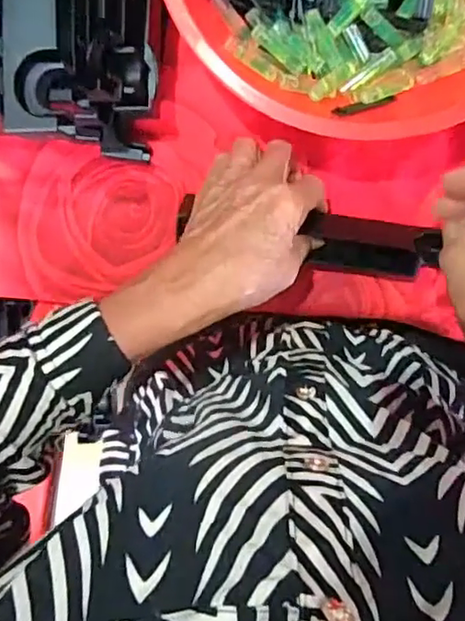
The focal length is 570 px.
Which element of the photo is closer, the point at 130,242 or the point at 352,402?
the point at 352,402

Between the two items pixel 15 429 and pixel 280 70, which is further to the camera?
pixel 280 70

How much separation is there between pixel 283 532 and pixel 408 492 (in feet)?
0.21

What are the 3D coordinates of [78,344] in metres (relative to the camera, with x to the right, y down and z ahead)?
(-0.081, 0.017, 0.307)

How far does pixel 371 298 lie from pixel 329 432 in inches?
4.60

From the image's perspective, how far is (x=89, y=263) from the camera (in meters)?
0.41

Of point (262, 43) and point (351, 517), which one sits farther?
point (262, 43)

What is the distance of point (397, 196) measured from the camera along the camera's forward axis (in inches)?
15.57

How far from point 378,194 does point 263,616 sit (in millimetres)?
286

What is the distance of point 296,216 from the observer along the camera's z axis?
322mm

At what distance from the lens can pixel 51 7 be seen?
0.922ft

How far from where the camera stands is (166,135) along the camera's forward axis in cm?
39.8

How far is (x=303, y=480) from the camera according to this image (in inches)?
10.39

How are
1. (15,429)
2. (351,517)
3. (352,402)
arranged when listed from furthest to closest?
1. (352,402)
2. (15,429)
3. (351,517)

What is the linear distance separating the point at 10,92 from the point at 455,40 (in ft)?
0.88

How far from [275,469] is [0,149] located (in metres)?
0.30

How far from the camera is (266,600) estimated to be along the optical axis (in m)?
0.20

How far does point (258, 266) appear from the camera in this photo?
31.8 centimetres

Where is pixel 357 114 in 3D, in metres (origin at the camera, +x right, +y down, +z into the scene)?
(0.079, -0.124, 0.351)

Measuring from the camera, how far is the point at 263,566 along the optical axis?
21.5 centimetres

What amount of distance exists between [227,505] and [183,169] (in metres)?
0.24

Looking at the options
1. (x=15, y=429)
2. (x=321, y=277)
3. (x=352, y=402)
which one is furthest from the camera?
(x=321, y=277)

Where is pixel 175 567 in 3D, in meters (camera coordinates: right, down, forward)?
(-0.021, 0.095, 0.222)
